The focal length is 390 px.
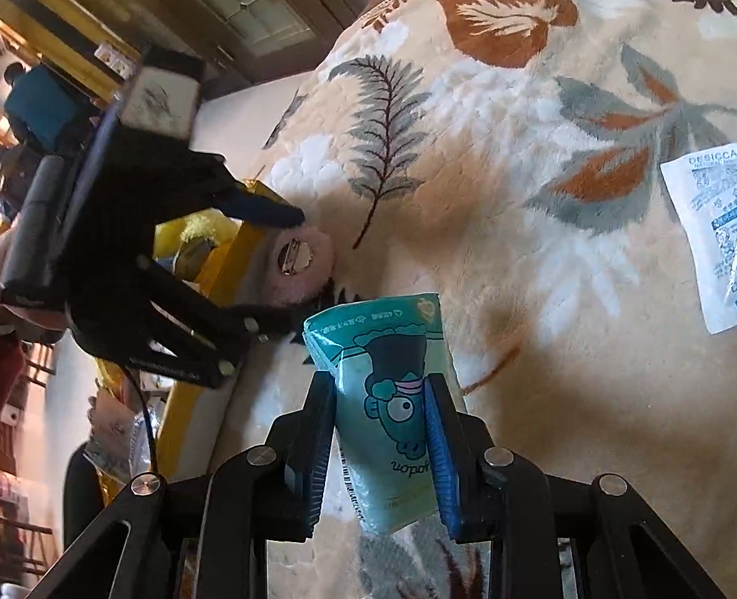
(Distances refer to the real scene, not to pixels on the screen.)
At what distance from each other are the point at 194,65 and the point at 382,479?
6.46 inches

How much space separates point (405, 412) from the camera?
0.113 m

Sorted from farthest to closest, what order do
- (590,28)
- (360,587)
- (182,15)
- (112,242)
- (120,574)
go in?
(182,15)
(590,28)
(360,587)
(112,242)
(120,574)

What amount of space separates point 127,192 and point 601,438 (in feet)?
0.626

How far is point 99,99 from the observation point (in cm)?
186.9

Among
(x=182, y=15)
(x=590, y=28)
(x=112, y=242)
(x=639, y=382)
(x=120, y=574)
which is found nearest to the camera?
(x=120, y=574)

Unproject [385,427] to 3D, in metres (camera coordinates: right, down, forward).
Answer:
(0.005, 0.039, 0.112)

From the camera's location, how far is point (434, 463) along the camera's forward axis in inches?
3.73

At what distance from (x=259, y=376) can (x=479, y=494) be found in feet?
0.659

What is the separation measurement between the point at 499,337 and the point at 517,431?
0.144 ft

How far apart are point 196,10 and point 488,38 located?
70.06 inches

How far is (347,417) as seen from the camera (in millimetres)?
114

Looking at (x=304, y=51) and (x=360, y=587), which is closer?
(x=360, y=587)

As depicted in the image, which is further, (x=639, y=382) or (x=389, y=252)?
(x=389, y=252)

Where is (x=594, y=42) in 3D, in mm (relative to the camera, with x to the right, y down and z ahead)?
(155, -177, 187)

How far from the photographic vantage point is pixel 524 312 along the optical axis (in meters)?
0.167

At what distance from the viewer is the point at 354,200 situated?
0.256 meters

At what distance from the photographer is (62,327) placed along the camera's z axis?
0.134m

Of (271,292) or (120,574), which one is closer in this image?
(120,574)

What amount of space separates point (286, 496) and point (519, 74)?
0.264 m

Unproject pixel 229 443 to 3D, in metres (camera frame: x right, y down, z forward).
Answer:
(-0.097, 0.100, 0.242)

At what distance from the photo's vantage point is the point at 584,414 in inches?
5.44

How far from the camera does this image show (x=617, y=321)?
0.466ft
